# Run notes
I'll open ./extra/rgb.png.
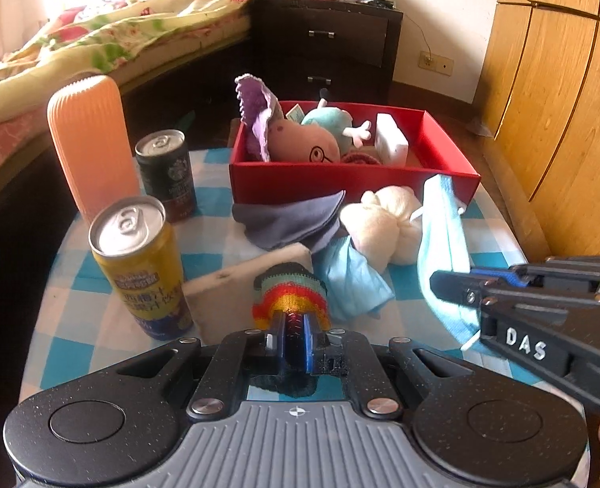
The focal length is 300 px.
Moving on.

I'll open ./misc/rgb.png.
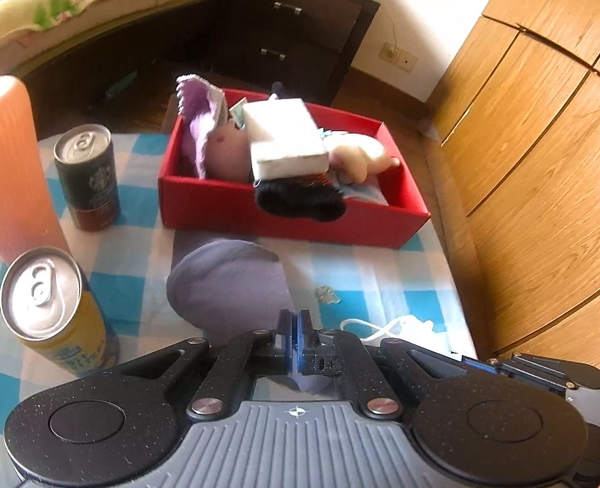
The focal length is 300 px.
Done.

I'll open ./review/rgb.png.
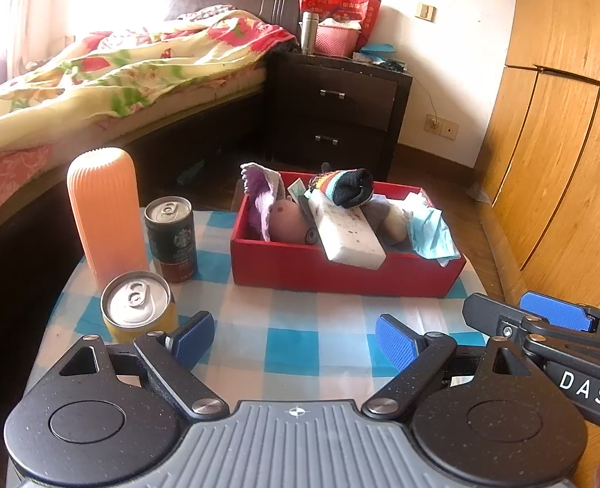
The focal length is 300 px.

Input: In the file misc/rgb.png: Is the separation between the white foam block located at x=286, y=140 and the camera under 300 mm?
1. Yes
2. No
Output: 1
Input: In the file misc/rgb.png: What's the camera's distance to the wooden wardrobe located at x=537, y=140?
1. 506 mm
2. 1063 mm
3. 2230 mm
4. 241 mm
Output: 1
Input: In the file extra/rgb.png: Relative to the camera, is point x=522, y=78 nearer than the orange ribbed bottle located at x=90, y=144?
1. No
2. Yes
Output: 1
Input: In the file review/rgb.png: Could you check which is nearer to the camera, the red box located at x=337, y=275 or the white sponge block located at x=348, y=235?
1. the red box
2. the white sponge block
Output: 2
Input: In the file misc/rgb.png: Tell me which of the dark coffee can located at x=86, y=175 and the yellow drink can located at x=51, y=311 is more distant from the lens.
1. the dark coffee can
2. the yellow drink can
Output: 1
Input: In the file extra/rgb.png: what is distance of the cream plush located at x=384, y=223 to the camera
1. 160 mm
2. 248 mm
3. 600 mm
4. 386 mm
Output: 2
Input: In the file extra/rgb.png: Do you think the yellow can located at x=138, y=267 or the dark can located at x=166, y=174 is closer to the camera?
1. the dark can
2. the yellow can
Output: 2
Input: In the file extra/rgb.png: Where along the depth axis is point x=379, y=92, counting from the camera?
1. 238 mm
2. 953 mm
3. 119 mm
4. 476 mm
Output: 2
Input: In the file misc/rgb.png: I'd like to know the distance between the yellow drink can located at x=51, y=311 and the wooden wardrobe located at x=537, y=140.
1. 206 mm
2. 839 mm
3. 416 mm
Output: 2
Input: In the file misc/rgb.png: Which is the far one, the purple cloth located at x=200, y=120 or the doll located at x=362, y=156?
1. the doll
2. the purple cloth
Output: 1
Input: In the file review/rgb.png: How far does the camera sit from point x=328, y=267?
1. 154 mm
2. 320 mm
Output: 2
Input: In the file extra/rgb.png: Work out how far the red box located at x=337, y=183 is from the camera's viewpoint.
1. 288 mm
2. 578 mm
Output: 1
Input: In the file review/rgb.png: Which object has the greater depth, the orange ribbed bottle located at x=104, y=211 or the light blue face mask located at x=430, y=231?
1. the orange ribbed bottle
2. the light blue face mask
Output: 2
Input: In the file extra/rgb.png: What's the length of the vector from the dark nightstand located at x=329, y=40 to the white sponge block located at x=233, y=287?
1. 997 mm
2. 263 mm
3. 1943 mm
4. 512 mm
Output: 1
